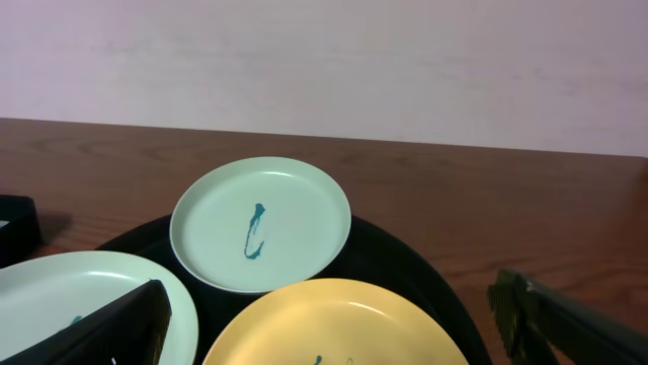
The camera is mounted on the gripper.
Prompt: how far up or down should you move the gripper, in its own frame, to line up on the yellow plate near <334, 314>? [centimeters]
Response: down 14.0 cm

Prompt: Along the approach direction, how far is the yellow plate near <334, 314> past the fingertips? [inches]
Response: approx. 5.0 in

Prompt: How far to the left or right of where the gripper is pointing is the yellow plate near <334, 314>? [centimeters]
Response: right 1.0 cm

